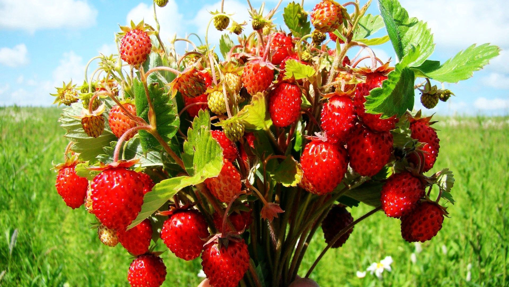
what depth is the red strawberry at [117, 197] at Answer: around 15 cm
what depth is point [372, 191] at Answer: around 20 cm
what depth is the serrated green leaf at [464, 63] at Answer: around 15 cm
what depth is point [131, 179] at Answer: around 15 cm
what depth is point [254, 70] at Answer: around 17 cm
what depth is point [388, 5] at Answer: around 16 cm
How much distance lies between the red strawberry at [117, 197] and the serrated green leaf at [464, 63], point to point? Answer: around 11 cm
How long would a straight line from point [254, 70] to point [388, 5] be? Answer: around 5 cm
